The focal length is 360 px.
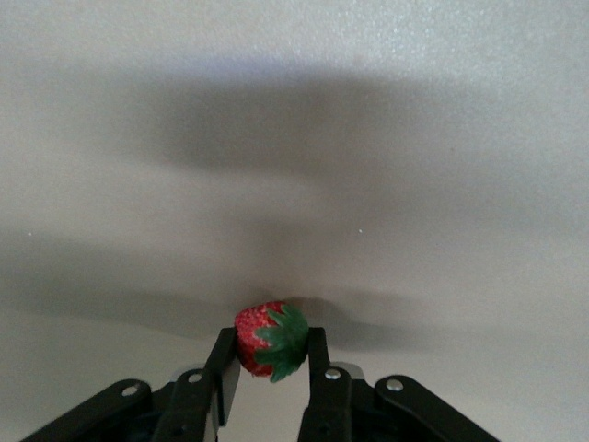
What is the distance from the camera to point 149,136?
0.137 meters

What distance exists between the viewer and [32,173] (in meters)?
0.149

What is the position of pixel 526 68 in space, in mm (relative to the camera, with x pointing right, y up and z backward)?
(74, 49, -113)

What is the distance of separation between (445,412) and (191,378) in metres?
0.079

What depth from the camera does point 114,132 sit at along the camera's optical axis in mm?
138

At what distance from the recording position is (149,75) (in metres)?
0.129

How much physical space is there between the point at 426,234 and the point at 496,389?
88 millimetres

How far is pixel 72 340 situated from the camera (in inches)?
7.25

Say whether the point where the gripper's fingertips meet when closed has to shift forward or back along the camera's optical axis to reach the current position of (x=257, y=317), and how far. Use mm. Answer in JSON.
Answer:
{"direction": "back", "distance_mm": 19}

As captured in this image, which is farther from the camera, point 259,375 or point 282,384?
point 282,384

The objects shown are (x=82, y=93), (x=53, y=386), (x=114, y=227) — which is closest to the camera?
(x=82, y=93)

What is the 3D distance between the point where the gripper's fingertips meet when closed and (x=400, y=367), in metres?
0.060

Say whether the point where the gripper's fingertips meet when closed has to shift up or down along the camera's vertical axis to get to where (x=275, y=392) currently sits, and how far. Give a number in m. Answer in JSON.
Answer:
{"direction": "down", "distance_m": 0.027}

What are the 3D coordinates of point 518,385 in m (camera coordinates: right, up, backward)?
(0.101, -0.074, -0.161)

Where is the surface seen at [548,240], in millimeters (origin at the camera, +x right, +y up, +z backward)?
(95, -7, -134)

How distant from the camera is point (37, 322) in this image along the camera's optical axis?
182 mm

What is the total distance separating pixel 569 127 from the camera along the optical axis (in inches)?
4.64

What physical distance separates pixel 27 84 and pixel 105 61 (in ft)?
0.114

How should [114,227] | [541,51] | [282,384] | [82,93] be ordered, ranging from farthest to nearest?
[282,384]
[114,227]
[82,93]
[541,51]

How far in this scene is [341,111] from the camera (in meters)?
0.125

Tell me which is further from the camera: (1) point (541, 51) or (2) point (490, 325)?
(2) point (490, 325)

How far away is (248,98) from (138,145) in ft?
0.160

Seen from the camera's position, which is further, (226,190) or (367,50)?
(226,190)

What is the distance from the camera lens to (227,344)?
5.78 inches

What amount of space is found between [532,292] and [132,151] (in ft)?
0.558

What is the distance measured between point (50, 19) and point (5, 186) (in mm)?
74

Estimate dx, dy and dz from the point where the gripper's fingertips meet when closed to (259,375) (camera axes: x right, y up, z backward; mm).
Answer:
(-4, -1, 23)
